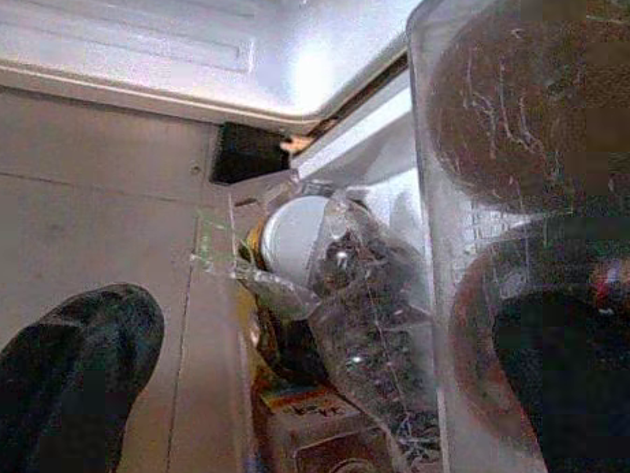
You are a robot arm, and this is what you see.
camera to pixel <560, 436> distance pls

3.3 in.

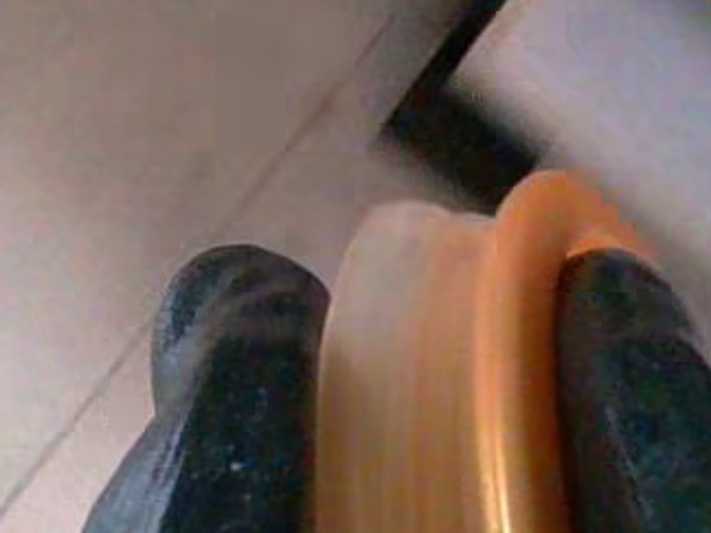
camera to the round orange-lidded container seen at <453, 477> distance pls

2.8 in.

